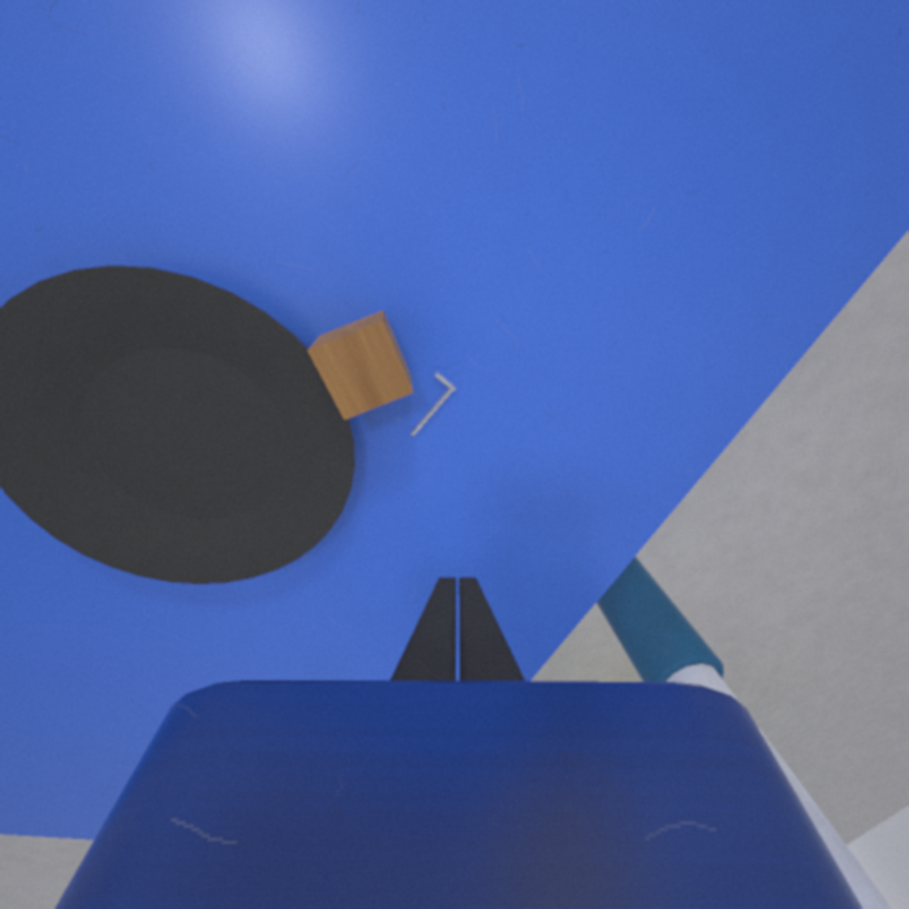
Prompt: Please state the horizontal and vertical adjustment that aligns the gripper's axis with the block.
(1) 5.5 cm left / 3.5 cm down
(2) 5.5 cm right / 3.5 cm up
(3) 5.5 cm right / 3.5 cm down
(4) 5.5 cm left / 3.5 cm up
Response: 4

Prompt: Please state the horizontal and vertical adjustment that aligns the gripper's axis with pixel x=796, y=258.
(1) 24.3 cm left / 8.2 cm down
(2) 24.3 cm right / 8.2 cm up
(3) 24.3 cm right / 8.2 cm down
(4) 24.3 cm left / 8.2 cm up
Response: 2

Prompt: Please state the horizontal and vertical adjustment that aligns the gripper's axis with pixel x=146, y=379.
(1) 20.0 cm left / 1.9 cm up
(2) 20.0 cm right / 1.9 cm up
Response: 1

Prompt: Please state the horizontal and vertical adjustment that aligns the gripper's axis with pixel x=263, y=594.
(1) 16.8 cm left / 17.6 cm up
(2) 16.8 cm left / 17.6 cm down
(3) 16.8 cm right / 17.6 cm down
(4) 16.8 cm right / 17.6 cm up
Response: 2

